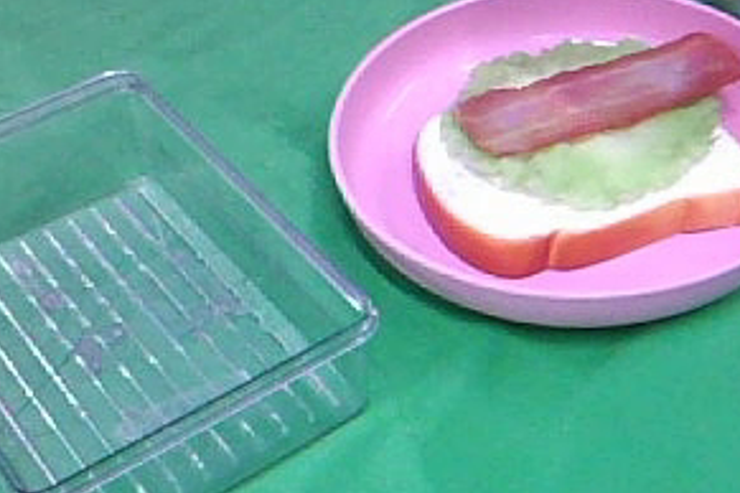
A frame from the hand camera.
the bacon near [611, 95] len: 126mm
